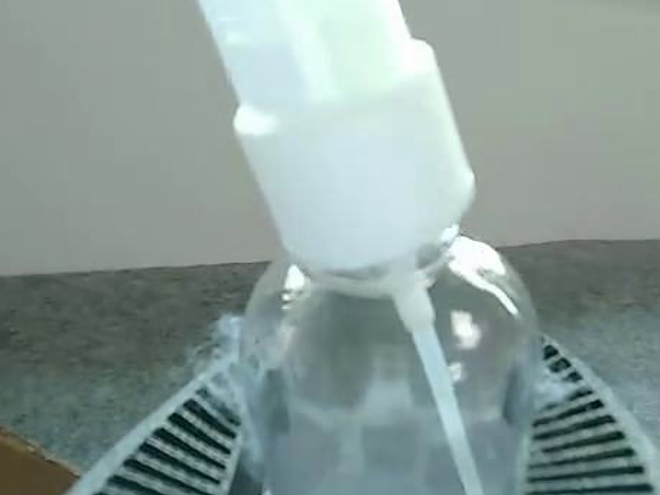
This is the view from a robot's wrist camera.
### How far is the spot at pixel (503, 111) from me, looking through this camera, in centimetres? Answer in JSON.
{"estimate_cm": 47.9}

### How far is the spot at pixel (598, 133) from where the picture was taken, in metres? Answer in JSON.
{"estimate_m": 0.518}

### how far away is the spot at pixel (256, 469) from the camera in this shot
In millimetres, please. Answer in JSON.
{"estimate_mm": 106}

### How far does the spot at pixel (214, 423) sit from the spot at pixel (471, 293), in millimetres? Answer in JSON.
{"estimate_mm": 45}

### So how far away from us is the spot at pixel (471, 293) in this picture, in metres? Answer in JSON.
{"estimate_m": 0.097}

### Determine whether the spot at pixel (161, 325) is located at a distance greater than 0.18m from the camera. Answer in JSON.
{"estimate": true}

